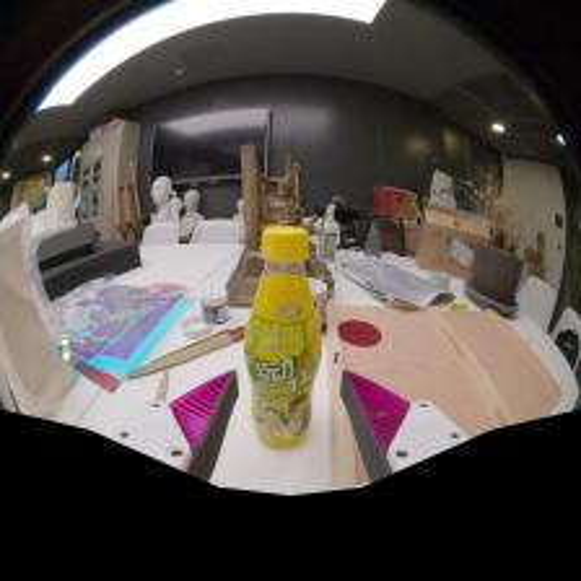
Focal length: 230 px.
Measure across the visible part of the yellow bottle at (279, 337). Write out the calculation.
True size ≈ 5.5 cm
Edge pixels: (245, 337), (320, 337)
Size in pixels = 320 - 245 = 75 px
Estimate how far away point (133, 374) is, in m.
0.27
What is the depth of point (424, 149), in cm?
208.1
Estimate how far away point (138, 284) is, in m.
0.62
